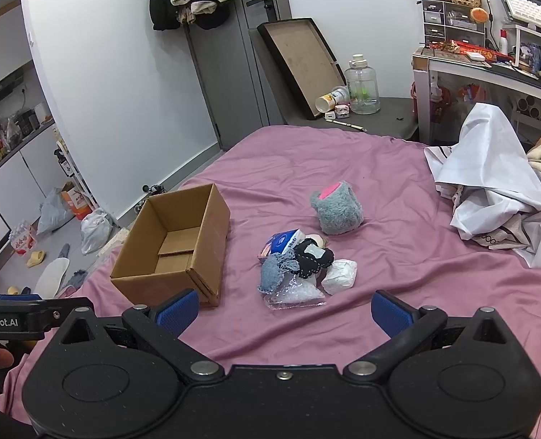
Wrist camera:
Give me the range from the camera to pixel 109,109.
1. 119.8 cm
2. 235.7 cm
1. 119.8 cm
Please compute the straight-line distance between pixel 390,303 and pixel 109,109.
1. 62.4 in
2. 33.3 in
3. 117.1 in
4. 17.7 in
1. 62.4 in
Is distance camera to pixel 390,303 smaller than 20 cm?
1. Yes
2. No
1. Yes
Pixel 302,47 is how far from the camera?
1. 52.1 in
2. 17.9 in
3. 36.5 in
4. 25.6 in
3. 36.5 in
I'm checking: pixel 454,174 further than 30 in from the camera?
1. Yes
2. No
2. No
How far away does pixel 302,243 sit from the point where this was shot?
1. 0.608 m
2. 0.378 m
2. 0.378 m
